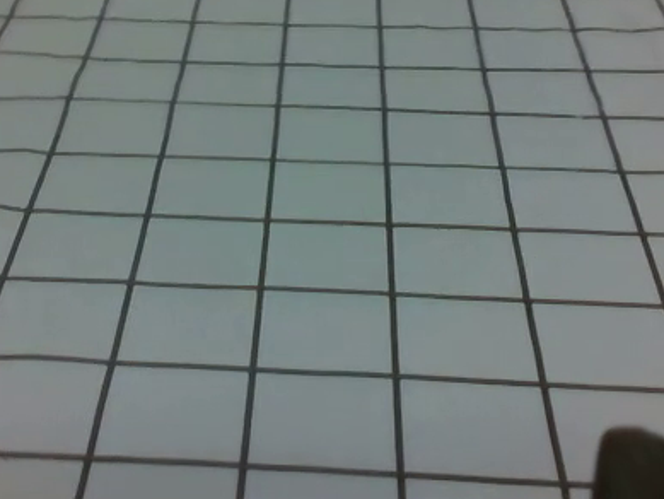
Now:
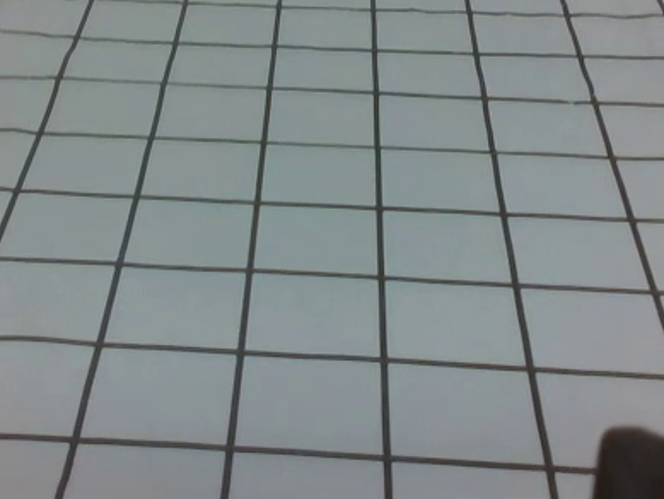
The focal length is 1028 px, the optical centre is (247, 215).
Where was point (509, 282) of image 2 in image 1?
[520, 298]
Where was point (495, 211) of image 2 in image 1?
[505, 226]
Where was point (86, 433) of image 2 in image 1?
[99, 451]
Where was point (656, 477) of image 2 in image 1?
on the gripper
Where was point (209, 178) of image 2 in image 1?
[219, 196]
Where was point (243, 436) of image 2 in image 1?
[256, 453]
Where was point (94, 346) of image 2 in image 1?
[107, 364]
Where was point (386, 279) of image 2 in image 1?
[397, 295]
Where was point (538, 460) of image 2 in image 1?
[552, 476]
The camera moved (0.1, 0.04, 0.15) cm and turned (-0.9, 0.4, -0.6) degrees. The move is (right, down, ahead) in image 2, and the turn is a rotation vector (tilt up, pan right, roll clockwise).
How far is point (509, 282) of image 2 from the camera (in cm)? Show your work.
Same point in image 1: (520, 298)
Lens distortion: small
Corrected for the turn = (520, 298) rotated by (0.9, -0.4, 0.6) degrees = (511, 284)
Parallax in x = 511 - 509 = 2 px, too small to triangulate
Estimated depth ≈ 34.8 cm
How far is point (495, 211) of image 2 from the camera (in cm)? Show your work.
Same point in image 1: (505, 226)
Lens distortion: small
Corrected for the turn = (505, 226) rotated by (0.9, -0.4, 0.6) degrees = (497, 213)
Parallax in x = 497 - 495 = 2 px, too small to triangulate
Estimated depth ≈ 37.5 cm
